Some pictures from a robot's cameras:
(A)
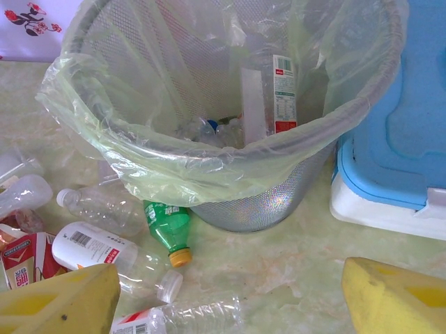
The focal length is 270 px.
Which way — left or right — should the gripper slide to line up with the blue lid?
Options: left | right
right
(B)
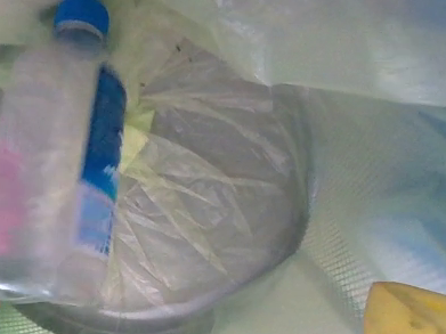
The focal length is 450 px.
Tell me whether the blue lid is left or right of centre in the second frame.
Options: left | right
left
